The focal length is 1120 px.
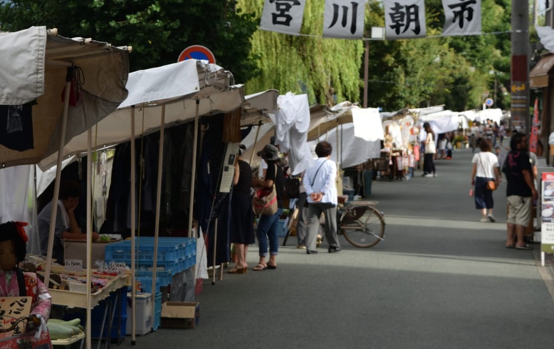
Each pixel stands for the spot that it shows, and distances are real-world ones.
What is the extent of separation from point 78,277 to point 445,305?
5407 millimetres

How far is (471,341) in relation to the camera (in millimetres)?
11821

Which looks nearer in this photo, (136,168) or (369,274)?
(136,168)

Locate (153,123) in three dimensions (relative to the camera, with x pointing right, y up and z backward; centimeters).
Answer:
(-142, 59, -1286)

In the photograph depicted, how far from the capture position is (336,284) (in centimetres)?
1592

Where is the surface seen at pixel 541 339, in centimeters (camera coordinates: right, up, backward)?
(273, -170, -1217)

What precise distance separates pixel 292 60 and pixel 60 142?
76.4 ft

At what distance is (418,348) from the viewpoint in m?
11.3

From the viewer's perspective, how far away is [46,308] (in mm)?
7918

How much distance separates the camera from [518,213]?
21087 mm

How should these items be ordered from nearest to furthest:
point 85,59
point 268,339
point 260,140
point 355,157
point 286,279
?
point 85,59
point 268,339
point 286,279
point 260,140
point 355,157

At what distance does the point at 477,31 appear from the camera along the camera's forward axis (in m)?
23.3

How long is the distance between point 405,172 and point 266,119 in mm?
27443

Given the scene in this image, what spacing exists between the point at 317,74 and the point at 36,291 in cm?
2566

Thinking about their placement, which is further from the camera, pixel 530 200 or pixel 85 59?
pixel 530 200

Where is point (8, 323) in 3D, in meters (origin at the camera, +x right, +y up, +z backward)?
(-1.85, -1.03, -7.69)

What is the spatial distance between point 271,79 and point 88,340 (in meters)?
22.3

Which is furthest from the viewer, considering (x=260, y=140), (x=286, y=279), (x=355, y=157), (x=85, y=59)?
(x=355, y=157)

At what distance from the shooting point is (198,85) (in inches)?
381

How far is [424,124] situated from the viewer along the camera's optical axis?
48.8 metres

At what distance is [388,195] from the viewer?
35293 millimetres

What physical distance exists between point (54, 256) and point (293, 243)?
9979 mm

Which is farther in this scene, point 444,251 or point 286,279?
point 444,251
